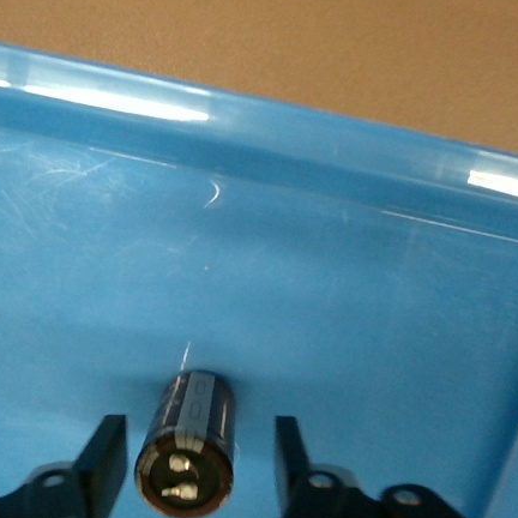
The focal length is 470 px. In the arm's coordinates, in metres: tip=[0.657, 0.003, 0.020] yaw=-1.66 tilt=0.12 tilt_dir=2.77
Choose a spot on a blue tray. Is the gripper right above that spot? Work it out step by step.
Blue tray: at (416, 217)
Going straight down, the gripper lands at: (198, 456)
Error right in the picture ~ 0.078 m
Error up in the picture ~ 0.082 m
Picture right, in the arm's axes = (cos(yaw), sin(yaw)) = (cos(-1.66), sin(-1.66)) = (-0.089, -0.996)
Picture up, in the arm's axes = (-sin(yaw), cos(yaw)) = (0.996, -0.089)
Move = error right * picture right + error up * picture up = 0.078 * (-0.089, -0.996) + 0.082 * (0.996, -0.089) = (0.075, -0.085) m
Goal = tip + move = (0.657, 0.003) + (0.075, -0.085) = (0.732, -0.082) m
Length of the move = sqrt(0.075**2 + (-0.085)**2) = 0.113 m
Lined up (within 0.02 m)? 0.113 >= 0.02, so no
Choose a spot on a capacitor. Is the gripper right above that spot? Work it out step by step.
Capacitor: at (188, 438)
Going straight down, the gripper lands at: (198, 456)
Error right in the picture ~ 0.000 m
Error up in the picture ~ 0.022 m
Picture right, in the arm's axes = (cos(yaw), sin(yaw)) = (cos(-1.66), sin(-1.66)) = (-0.089, -0.996)
Picture up, in the arm's axes = (-sin(yaw), cos(yaw)) = (0.996, -0.089)
Move = error right * picture right + error up * picture up = 0.000 * (-0.089, -0.996) + 0.022 * (0.996, -0.089) = (0.022, -0.002) m
Goal = tip + move = (0.657, 0.003) + (0.022, -0.002) = (0.679, 0.001) m
Length of the move = sqrt(0.022**2 + (-0.002)**2) = 0.022 m
Lined up (within 0.02 m)? 0.022 >= 0.02, so no
